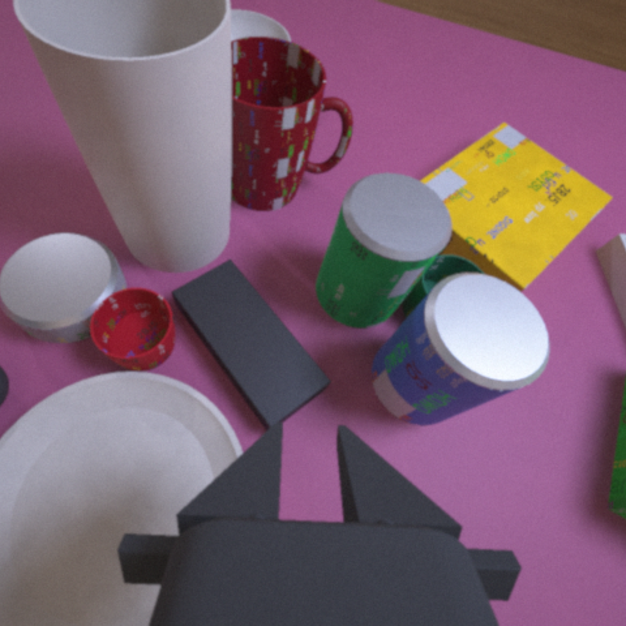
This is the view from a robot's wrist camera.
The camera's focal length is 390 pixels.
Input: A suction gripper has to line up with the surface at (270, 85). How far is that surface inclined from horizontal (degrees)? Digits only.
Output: 89
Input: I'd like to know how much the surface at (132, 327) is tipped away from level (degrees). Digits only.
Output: 0
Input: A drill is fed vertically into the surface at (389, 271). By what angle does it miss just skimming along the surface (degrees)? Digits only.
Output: 0
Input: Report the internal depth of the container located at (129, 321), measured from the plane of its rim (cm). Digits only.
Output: 3
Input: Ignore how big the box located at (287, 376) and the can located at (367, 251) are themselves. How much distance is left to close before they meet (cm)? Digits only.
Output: 4
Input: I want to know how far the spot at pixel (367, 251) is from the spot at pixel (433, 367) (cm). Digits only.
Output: 8
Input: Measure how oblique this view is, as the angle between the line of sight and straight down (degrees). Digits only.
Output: 29
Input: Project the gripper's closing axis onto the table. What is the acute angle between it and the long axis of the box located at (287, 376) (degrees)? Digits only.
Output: 50
